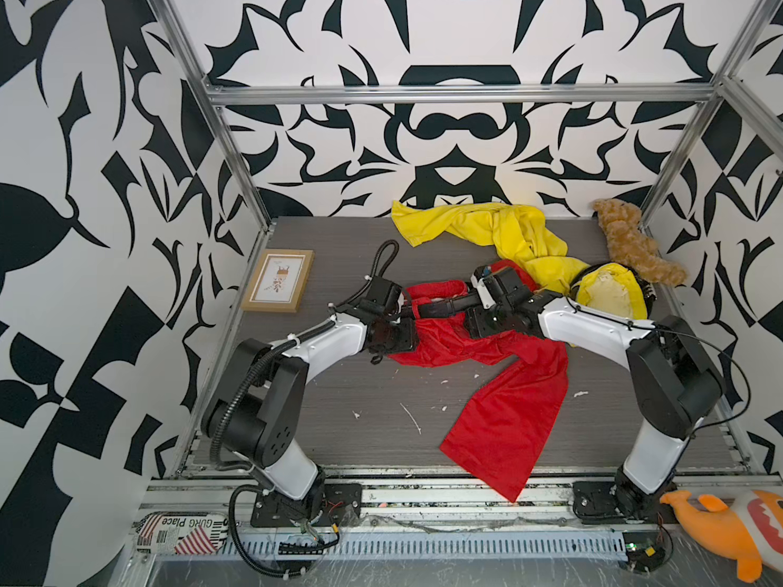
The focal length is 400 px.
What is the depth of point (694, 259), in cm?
103.7
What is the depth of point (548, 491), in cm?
77.7
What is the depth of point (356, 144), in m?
1.07
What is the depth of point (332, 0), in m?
0.80
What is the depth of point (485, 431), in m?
0.84
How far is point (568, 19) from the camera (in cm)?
83.0
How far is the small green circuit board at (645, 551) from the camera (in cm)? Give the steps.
Edge pixels: (626, 552), (664, 550)
Actual size: about 6.6 cm
Size in pixels = sqrt((664 - 626)^2 + (552 - 550)^2) = 38 px
Depth = focal length * actual size / size in pixels = 400 * 6.6 / 38 = 69.5 cm
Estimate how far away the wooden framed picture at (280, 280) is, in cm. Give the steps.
Edge pixels: (252, 272), (307, 288)
Actual size: about 15.9 cm
Size in pixels = sqrt((307 - 252)^2 + (288 - 272)^2) = 57 px
Depth = focal length * actual size / size in pixels = 400 * 15.9 / 57 = 111.6 cm
